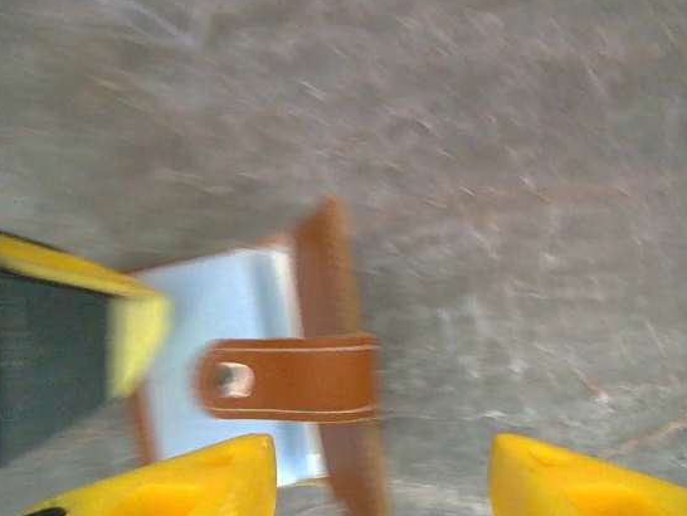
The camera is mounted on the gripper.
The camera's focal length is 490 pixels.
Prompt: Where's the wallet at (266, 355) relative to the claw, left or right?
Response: left

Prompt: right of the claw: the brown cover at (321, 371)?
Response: no

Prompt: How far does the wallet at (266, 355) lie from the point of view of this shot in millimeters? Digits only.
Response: 135

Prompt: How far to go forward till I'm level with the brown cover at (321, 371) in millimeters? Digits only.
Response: 40

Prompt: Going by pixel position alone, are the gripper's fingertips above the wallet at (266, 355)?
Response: no

